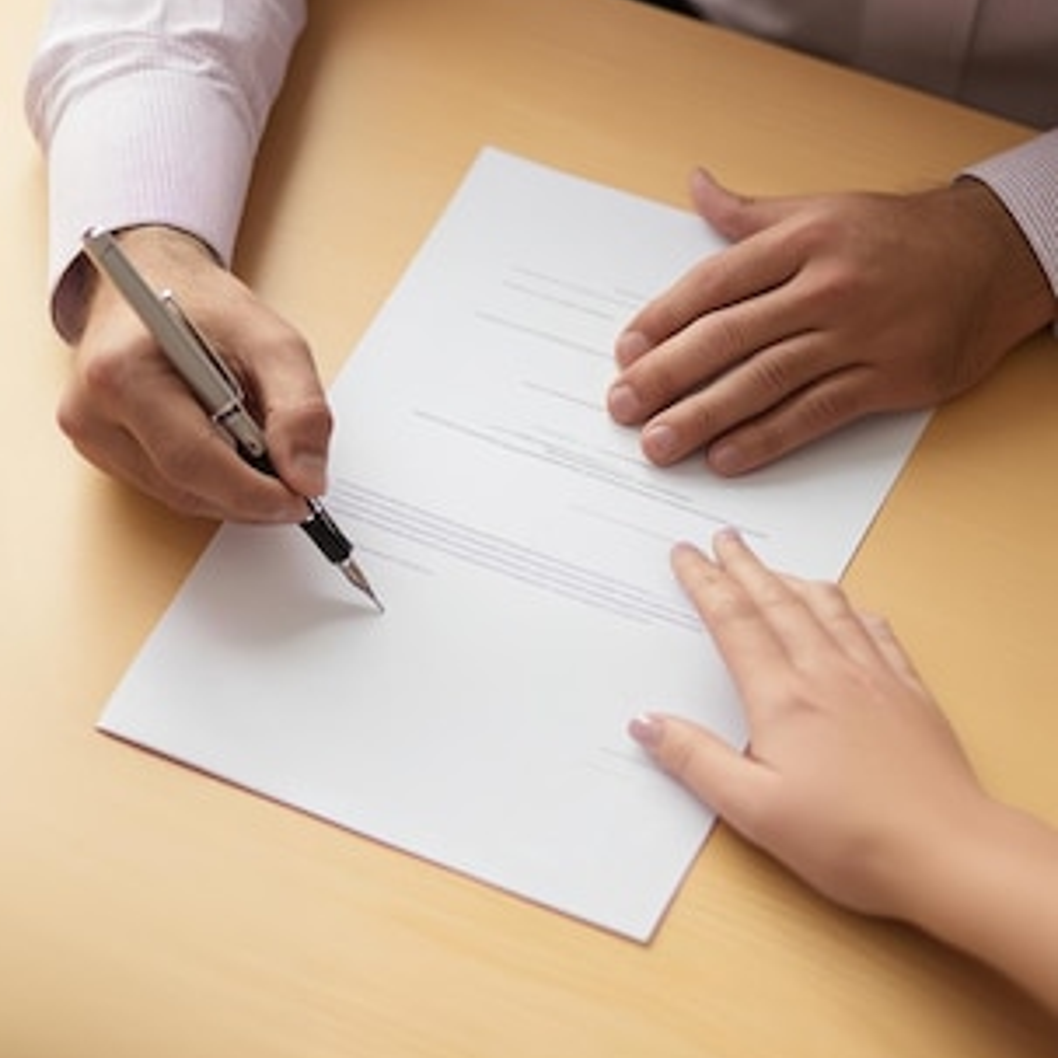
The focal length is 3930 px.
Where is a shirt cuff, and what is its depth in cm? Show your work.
Pixel: (141, 172)
Endpoints: (50, 260), (225, 99)
Apparent size = √((225 - 50)² + (260 - 99)²) = 238 px
Real size ≈ 8.4 cm
Depth = focal length × real size / apparent size = 3930 × 8.4 / 238 = 138.7 cm
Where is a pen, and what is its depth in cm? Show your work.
Pixel: (214, 389)
Endpoints: (92, 228), (382, 609)
Apparent size = √((382 - 92)² + (609 - 228)²) = 479 px
Real size ≈ 16.0 cm
Depth = focal length × real size / apparent size = 3930 × 16.0 / 479 = 131.3 cm
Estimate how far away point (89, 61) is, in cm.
141.4
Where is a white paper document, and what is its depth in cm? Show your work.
Pixel: (494, 570)
Endpoints: (375, 836), (661, 207)
Apparent size = √((661 - 375)² + (836 - 207)²) = 691 px
Real size ≈ 23.1 cm
Depth = focal length × real size / apparent size = 3930 × 23.1 / 691 = 131.4 cm
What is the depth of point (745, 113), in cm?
145.7
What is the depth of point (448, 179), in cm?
143.0
